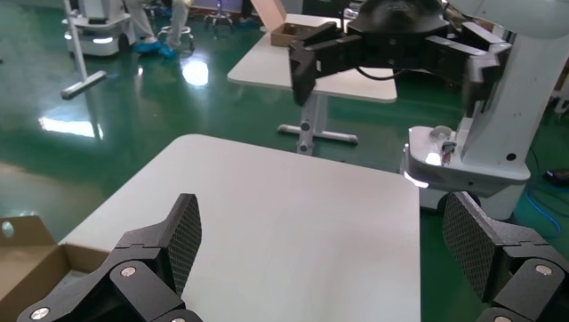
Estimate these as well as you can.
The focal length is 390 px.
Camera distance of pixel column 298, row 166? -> Maybe 91.7 centimeters.
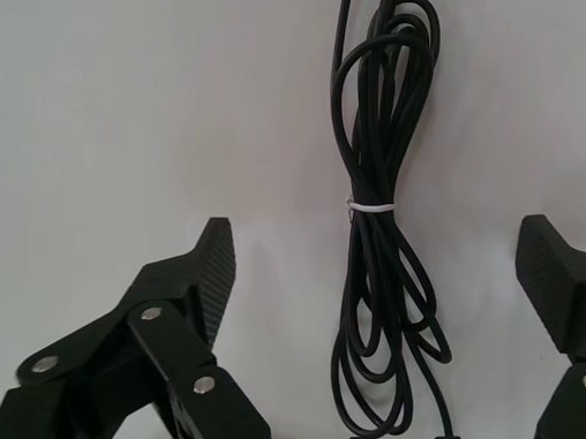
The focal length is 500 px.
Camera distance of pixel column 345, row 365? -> Maybe 20.2 centimeters.
